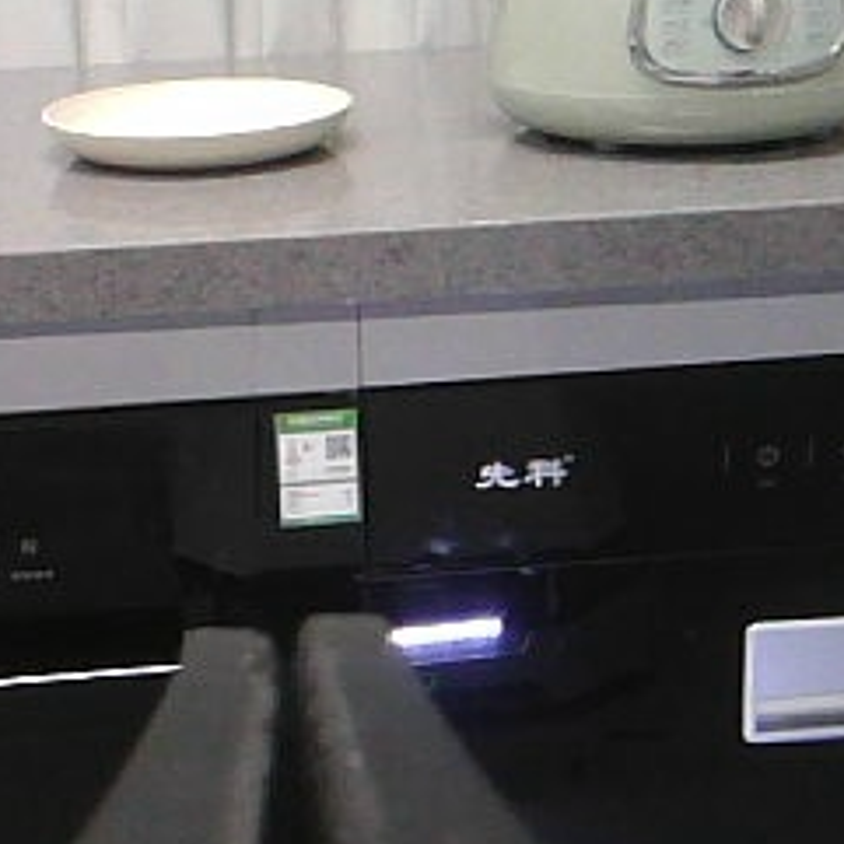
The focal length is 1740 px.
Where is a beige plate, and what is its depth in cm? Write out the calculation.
Pixel: (215, 117)
Opposite edges: (58, 134), (345, 112)
Apparent span = √((345 - 58)² + (134 - 112)²) = 288 px
True span ≈ 17.7 cm
Distance = focal length · true span / apparent span = 1740 · 17.7 / 288 = 106.9 cm
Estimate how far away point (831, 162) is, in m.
0.957
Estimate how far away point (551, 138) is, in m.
1.091
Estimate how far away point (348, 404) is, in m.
0.912
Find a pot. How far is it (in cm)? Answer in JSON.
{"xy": [674, 29], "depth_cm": 95.9}
